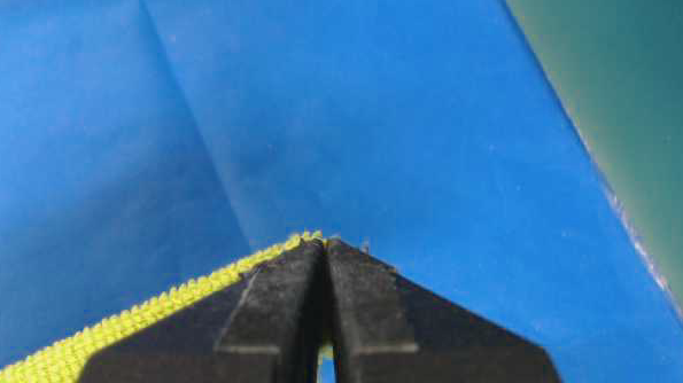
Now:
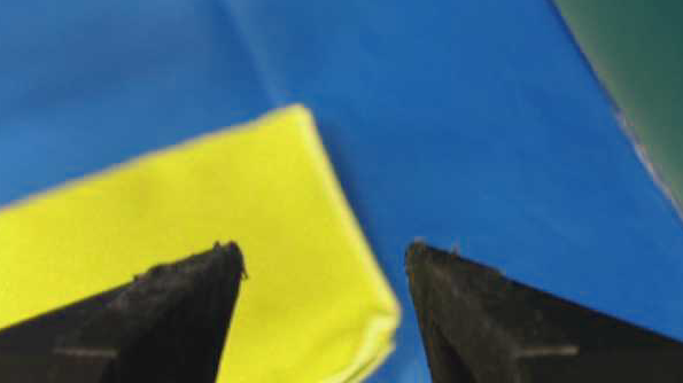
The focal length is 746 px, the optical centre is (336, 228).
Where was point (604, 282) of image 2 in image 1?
[561, 358]
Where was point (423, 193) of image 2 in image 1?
hidden
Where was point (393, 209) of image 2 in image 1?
hidden
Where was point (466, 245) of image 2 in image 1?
hidden
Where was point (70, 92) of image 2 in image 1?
out of view
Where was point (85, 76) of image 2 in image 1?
out of view
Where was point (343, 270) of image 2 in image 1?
hidden
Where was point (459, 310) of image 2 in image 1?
on the gripper
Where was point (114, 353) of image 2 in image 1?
on the gripper
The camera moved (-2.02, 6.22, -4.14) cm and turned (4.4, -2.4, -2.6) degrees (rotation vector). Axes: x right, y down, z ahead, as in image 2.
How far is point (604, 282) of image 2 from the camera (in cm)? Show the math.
In image 1: (561, 358)
Lens distortion: small
Without the rotation = (561, 358) rotated by (-4.4, 2.4, 2.6) degrees = (592, 431)
Parallax in y = 431 - 282 = 149 px
Pixels from centre = 431 - 228 = 203 px
Depth = (focal length · move down - pixels from centre · move ahead) / parallax = (746 · 6.22 - 203 · (-4.14)) / 149 = (4640.12 - (-840.42)) / 149 = 5480.54 / 149 = 36.8 cm
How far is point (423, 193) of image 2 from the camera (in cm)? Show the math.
In image 1: hidden, so can't triangulate
Estimated depth ≈ 37.7 cm
